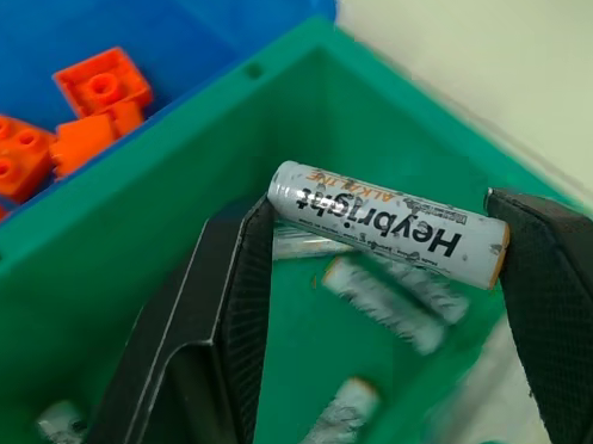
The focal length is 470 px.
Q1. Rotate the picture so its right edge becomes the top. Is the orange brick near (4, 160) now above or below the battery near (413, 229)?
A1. below

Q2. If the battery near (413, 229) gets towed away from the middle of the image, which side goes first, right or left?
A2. right

